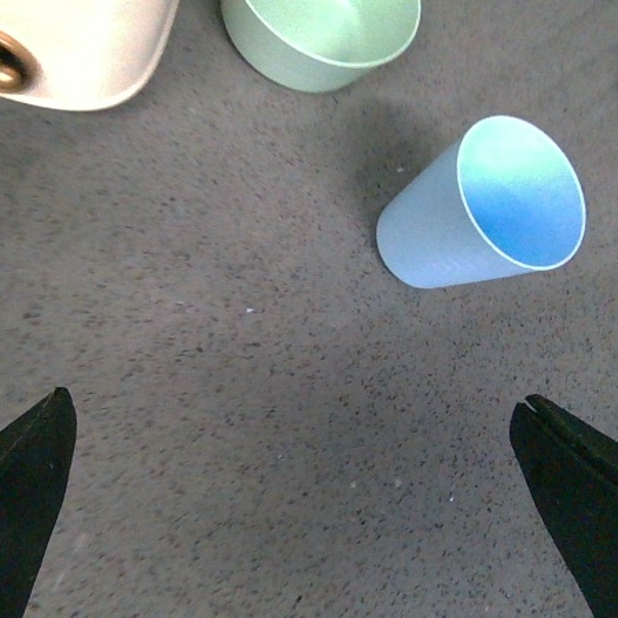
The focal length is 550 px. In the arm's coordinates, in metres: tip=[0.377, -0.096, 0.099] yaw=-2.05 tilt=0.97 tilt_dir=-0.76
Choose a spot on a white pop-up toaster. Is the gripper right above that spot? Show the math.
White pop-up toaster: at (50, 33)
Spot straight below the gripper: (116, 472)
Error right in the image ≈ -0.056 m
Error up in the image ≈ 0.147 m
Image right, in the arm's axes = (cos(yaw), sin(yaw)) = (cos(-2.05), sin(-2.05)) = (-0.461, -0.887)
Image up, in the arm's axes = (-sin(yaw), cos(yaw)) = (0.887, -0.461)
Move = error right × image right + error up × image up = -0.056 × (-0.461, -0.887) + 0.147 × (0.887, -0.461) = (0.156, -0.018) m
Goal = tip + move = (0.377, -0.096) + (0.156, -0.018) = (0.533, -0.114) m
Distance to move = √(0.156² + (-0.018)²) = 0.157 m
Lined up (within 0.02 m)? 0.157 ≥ 0.02, so no
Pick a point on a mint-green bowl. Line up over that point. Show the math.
Mint-green bowl: at (315, 24)
Spot straight below the gripper: (116, 472)
Error right in the image ≈ 0.091 m
Error up in the image ≈ 0.270 m
Image right, in the arm's axes = (cos(yaw), sin(yaw)) = (cos(-2.05), sin(-2.05)) = (-0.461, -0.887)
Image up, in the arm's axes = (-sin(yaw), cos(yaw)) = (0.887, -0.461)
Move = error right × image right + error up × image up = 0.091 × (-0.461, -0.887) + 0.270 × (0.887, -0.461) = (0.198, -0.205) m
Goal = tip + move = (0.377, -0.096) + (0.198, -0.205) = (0.575, -0.301) m
Distance to move = √(0.198² + (-0.205)²) = 0.285 m
Lined up before moving (within 0.02 m)? 0.285 ≥ 0.02, so no
